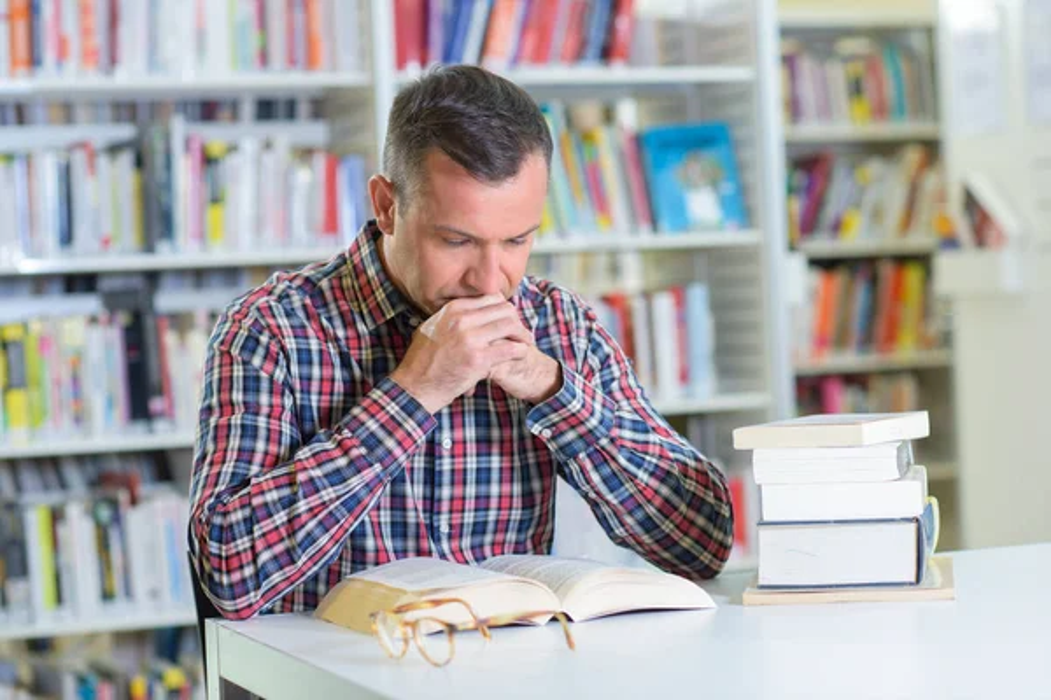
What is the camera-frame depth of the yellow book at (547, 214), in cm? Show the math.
Edges: (548, 196), (548, 235)
Physical span across the view ≈ 8.8 cm
Span in the image = 235 - 196 = 39 px
Focal length ≈ 1610 px
Depth = focal length * physical span / span in the image = 1610 * 8.8 / 39 = 363.3 cm
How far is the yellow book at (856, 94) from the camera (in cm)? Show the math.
Edges: (854, 58), (861, 122)
Physical span across the view ≈ 20.5 cm
Span in the image = sqrt((861 - 854)^2 + (122 - 58)^2) = 64 px
Depth = focal length * physical span / span in the image = 1610 * 20.5 / 64 = 515.7 cm
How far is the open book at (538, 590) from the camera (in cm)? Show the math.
Edges: (314, 612), (704, 590)
Physical span across the view ≈ 38.0 cm
Span in the image = sqrt((704 - 314)^2 + (612 - 590)^2) = 391 px
Depth = focal length * physical span / span in the image = 1610 * 38.0 / 391 = 156.5 cm
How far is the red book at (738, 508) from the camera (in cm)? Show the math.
Edges: (736, 474), (743, 549)
Physical span across the view ≈ 17.5 cm
Span in the image = sqrt((743 - 736)^2 + (549 - 474)^2) = 75 px
Depth = focal length * physical span / span in the image = 1610 * 17.5 / 75 = 375.7 cm
